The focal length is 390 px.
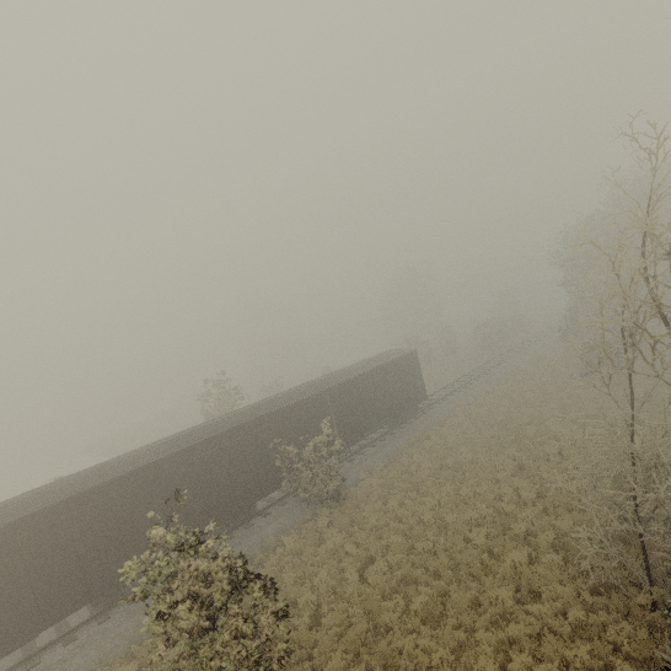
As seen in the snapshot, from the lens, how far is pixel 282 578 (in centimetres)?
1423

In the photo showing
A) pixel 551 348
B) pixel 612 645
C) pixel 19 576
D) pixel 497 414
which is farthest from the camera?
pixel 551 348

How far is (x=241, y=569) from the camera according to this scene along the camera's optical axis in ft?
25.8

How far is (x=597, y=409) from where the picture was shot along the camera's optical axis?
23034 mm

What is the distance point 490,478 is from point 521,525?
4.13 m

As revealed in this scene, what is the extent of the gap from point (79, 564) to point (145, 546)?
2.13 m

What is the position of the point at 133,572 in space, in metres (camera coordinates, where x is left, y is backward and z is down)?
(3.67, -6.92, 4.32)

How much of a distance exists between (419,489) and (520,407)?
11.7 m

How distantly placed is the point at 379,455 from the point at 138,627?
14144mm

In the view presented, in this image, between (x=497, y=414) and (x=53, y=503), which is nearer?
(x=53, y=503)

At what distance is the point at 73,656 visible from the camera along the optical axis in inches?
483

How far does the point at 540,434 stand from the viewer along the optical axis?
21093mm

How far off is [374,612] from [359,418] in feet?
39.6

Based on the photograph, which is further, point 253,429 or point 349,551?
point 253,429

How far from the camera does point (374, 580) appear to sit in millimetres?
12764

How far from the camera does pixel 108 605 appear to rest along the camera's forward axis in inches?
547

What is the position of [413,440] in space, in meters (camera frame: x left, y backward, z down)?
(-4.90, -24.71, 6.71)

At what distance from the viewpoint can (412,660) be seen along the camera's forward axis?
10.1 m

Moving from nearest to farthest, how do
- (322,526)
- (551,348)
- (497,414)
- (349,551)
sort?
(349,551) → (322,526) → (497,414) → (551,348)

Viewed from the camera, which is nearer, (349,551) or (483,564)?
(483,564)
